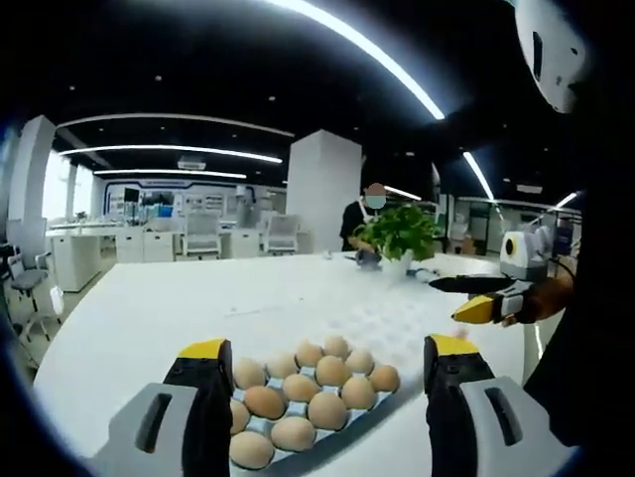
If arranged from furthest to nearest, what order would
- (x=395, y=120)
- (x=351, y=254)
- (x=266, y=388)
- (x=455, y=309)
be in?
(x=395, y=120) > (x=351, y=254) > (x=455, y=309) > (x=266, y=388)

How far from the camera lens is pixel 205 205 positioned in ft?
21.532

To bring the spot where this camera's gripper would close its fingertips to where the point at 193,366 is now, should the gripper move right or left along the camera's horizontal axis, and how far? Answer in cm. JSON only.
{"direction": "left", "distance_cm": 5.3}

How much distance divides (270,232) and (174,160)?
15.852ft

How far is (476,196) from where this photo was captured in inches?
201.04

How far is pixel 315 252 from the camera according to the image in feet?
11.263

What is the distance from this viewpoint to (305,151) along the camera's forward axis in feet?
12.238

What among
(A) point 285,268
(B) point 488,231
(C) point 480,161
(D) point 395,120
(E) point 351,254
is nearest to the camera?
(A) point 285,268

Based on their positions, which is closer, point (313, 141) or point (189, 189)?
point (313, 141)

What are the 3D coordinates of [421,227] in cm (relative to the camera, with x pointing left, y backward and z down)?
(-41.4, -83.5, -6.5)

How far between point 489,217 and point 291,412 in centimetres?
668.0

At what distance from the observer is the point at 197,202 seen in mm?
6446

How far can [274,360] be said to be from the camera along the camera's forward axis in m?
0.246

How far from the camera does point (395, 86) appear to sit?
2.090 m

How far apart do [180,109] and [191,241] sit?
242.6cm

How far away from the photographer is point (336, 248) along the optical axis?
11.839 ft

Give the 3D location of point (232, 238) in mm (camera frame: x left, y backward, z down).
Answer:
(1179, -2532, -41)

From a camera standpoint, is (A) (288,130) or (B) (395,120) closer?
(B) (395,120)

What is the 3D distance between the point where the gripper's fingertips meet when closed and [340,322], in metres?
0.317

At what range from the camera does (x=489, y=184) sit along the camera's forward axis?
167.01 inches

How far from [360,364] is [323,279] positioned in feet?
1.842

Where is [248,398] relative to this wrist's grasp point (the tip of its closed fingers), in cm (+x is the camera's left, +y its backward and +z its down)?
(7.8, -4.4, 11.7)

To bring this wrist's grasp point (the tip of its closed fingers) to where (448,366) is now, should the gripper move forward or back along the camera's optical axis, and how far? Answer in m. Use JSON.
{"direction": "back", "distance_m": 0.053}

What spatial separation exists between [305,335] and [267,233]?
2617 mm

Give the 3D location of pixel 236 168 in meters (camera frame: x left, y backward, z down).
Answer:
(2.843, -6.117, -2.383)

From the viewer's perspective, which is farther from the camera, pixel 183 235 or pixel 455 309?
pixel 183 235

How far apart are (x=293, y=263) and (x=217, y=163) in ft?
20.274
